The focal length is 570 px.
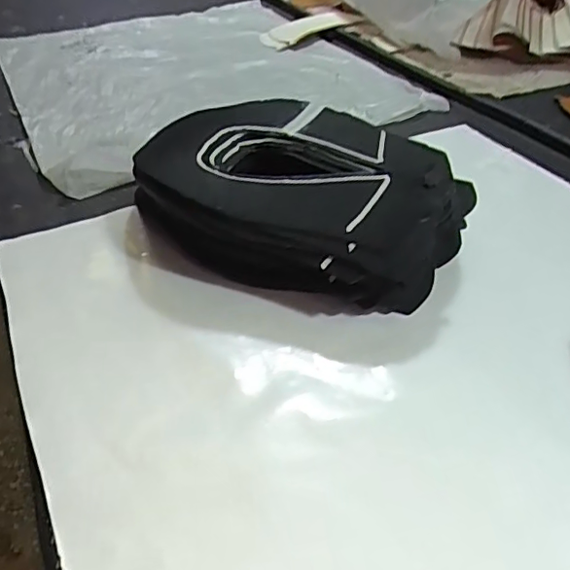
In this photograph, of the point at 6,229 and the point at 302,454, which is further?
the point at 6,229

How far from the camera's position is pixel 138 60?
1047 millimetres

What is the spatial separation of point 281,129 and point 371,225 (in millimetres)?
147

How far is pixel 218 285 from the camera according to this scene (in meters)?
0.459

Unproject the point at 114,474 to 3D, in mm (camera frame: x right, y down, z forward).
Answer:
(-99, 110, 330)

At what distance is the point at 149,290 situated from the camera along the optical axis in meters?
0.456

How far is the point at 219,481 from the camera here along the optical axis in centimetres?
32.1

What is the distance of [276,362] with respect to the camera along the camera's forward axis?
38.8cm

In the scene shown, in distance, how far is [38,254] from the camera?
1.675 ft

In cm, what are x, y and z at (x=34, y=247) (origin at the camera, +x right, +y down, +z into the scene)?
(-22.8, -3.4, 51.8)

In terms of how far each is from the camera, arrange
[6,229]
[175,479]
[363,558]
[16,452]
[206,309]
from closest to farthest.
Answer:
[363,558] → [175,479] → [206,309] → [6,229] → [16,452]

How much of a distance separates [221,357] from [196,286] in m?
0.083

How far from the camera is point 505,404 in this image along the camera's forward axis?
0.357 m

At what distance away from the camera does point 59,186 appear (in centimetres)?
58.7

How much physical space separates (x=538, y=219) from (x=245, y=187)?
0.278 metres

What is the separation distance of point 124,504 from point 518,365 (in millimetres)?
265

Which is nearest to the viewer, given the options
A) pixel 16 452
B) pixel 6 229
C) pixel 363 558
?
pixel 363 558

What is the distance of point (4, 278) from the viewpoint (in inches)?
18.75

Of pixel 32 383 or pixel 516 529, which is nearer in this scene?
pixel 516 529

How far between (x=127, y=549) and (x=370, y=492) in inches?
5.14

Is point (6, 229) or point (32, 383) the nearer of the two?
point (32, 383)

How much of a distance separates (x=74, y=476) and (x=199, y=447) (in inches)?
2.89

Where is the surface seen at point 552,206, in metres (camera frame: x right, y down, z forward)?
(0.254, -0.074, 0.538)
